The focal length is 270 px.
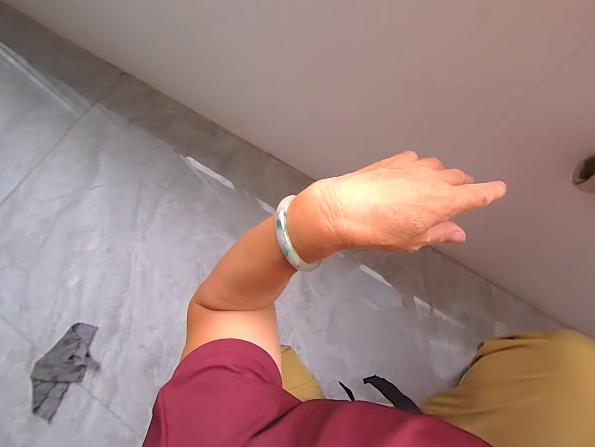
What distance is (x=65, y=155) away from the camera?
0.80 m

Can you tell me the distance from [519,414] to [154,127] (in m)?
1.06

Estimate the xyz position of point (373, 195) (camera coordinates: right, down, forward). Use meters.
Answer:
(0.054, -0.020, 0.191)

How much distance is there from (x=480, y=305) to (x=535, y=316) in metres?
0.13

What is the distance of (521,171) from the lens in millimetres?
867

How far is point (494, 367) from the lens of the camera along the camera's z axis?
37.8 cm

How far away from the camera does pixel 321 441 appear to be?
24.6 cm

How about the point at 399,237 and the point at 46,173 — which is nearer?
the point at 399,237

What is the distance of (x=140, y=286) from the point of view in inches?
28.93

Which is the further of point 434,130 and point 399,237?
point 434,130

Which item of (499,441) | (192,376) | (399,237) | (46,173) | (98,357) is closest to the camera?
(399,237)

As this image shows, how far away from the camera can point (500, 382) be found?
14.29 inches

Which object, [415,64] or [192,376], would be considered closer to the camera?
[192,376]

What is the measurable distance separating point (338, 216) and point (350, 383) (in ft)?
2.03

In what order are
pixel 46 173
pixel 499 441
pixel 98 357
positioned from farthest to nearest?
pixel 46 173
pixel 98 357
pixel 499 441

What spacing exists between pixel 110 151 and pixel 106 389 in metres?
0.67

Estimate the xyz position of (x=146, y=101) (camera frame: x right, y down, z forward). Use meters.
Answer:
(-0.505, -0.408, 0.900)

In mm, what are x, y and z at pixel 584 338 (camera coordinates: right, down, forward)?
(350, 140, 328)

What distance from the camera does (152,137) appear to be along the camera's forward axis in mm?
846

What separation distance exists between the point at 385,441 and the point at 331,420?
0.179 feet

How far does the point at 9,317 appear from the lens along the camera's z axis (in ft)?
2.45

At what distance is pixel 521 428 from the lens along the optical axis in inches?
13.03

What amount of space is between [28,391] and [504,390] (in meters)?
1.01
